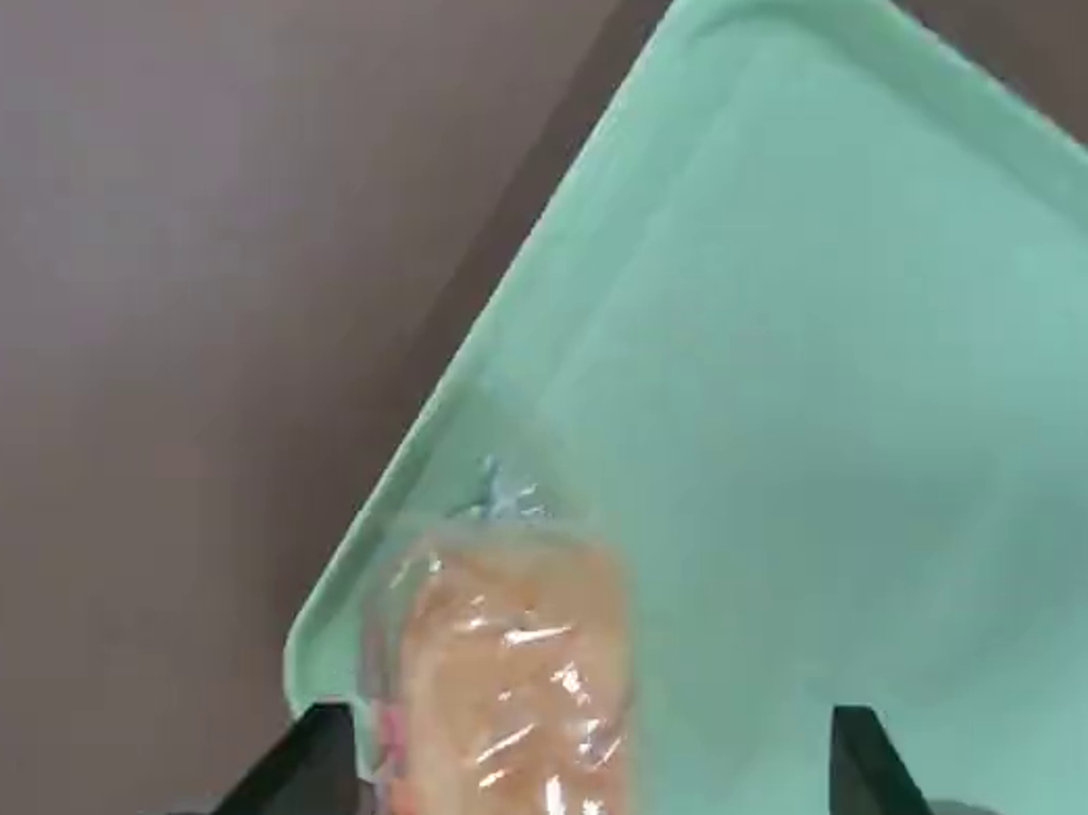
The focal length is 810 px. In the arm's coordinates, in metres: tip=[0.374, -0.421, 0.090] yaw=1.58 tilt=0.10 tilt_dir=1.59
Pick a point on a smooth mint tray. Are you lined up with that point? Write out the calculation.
Smooth mint tray: at (970, 424)
Where the gripper would land: (595, 675)
Offset right in the picture ~ 0.116 m
Offset up in the picture ~ 0.048 m
Picture right, in the arm's axes = (cos(yaw), sin(yaw)) = (cos(1.58), sin(1.58)) = (-0.009, 1.000)
Picture up, in the arm's axes = (-sin(yaw), cos(yaw)) = (-1.000, -0.009)
Move = offset right * picture right + offset up * picture up = 0.116 * (-0.009, 1.000) + 0.048 * (-1.000, -0.009) = (-0.049, 0.116) m
Goal = tip + move = (0.374, -0.421) + (-0.049, 0.116) = (0.325, -0.305) m
Length of the move = sqrt((-0.049)**2 + 0.116**2) = 0.126 m
Lined up (within 0.02 m)? 0.126 >= 0.02, so no
